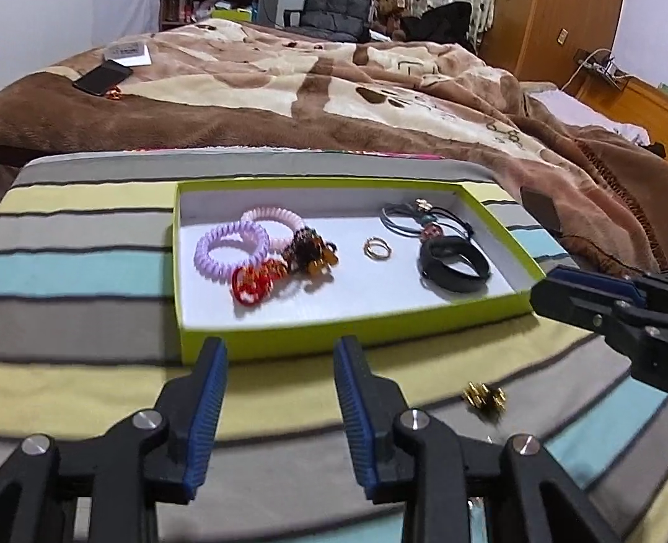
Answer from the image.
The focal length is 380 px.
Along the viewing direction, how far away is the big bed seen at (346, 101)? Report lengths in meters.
0.822 m

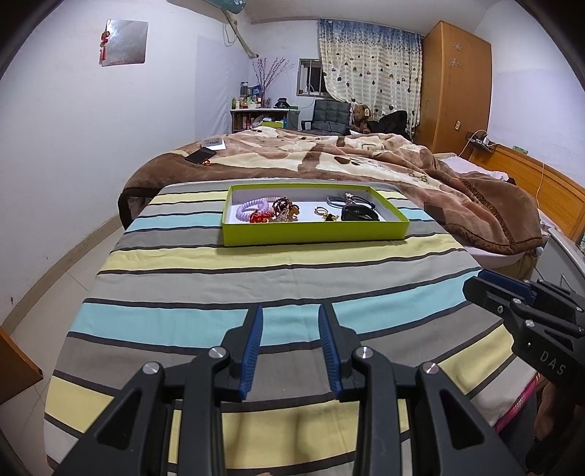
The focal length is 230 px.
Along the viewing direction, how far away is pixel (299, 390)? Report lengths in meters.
0.145 m

